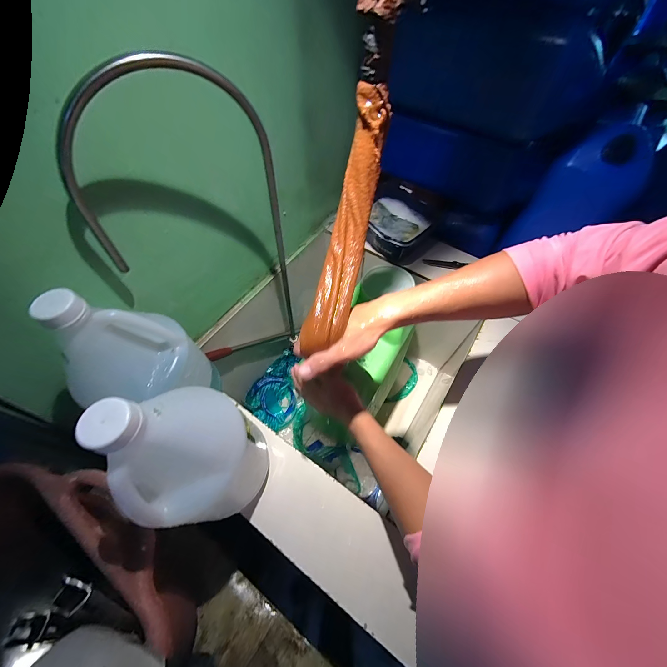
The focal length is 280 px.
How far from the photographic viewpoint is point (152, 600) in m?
0.30

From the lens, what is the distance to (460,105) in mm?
549

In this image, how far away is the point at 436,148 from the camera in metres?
0.65

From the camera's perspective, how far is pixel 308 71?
1.710 ft

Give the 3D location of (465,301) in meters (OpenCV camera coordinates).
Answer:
(0.155, -0.038, 0.333)

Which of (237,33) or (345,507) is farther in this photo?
(237,33)

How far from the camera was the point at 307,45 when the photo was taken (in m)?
0.48

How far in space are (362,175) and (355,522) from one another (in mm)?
482

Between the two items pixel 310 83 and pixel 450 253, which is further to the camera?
pixel 450 253

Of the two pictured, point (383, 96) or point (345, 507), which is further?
point (345, 507)

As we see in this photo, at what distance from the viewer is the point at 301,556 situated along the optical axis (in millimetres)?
419

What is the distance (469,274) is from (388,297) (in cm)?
9.8

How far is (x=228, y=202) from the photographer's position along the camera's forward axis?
491 mm

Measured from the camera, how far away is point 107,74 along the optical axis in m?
0.25

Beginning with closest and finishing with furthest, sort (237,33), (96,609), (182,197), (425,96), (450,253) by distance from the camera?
1. (96,609)
2. (182,197)
3. (237,33)
4. (425,96)
5. (450,253)

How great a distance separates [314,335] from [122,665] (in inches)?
11.66

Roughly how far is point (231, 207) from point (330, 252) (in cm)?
26.8

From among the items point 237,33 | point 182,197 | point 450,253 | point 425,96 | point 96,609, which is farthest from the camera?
point 450,253

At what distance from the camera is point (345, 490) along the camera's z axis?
457 mm

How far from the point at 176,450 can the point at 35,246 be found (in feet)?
0.97

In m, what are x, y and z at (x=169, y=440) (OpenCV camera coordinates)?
(-0.156, 0.102, 0.271)

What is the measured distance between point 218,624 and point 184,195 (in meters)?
0.65

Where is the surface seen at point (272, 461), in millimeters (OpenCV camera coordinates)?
(-100, 212, 470)
